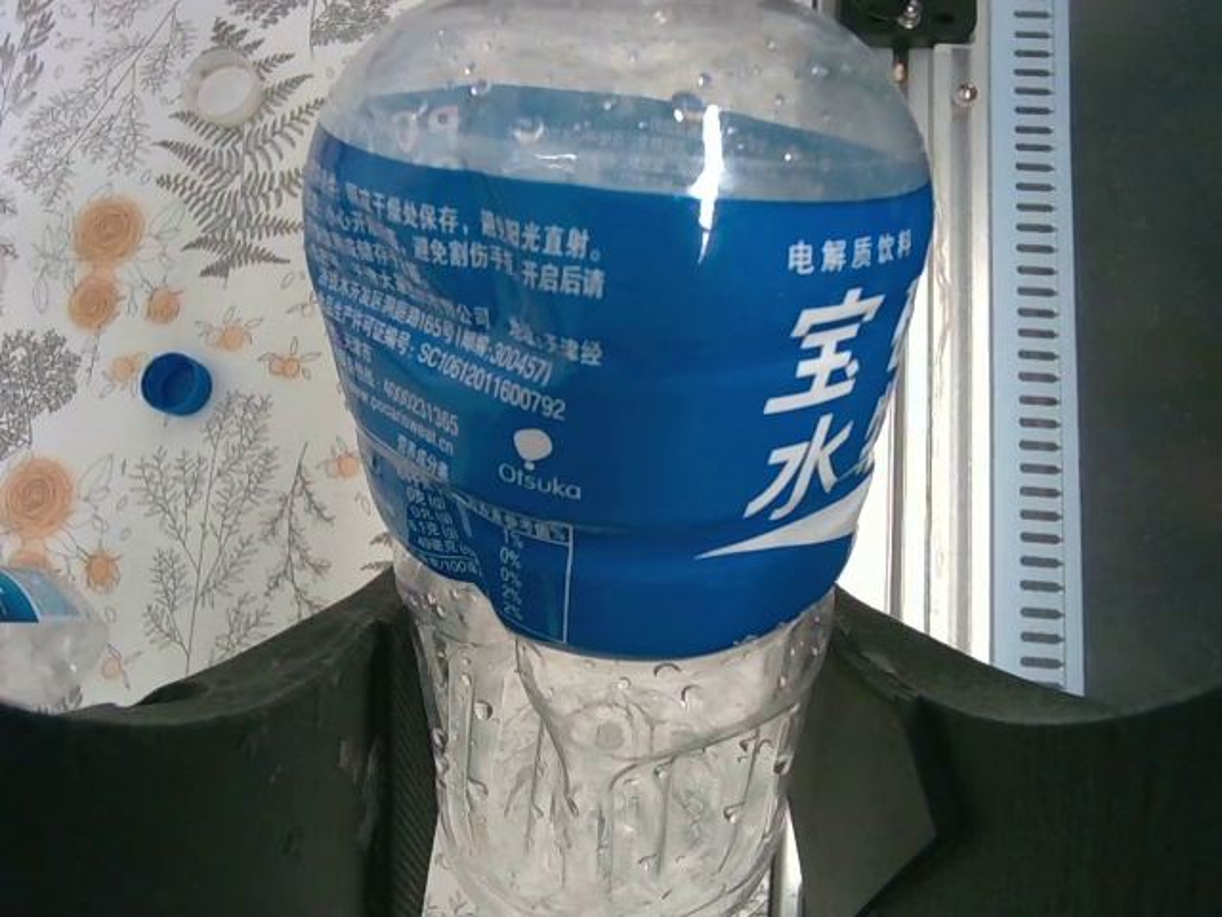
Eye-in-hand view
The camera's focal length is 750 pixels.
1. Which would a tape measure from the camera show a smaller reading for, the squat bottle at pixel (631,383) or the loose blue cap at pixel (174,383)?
the squat bottle
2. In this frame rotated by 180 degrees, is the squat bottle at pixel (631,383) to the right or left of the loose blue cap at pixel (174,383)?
left
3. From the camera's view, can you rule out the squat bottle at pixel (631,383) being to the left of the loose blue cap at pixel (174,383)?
yes
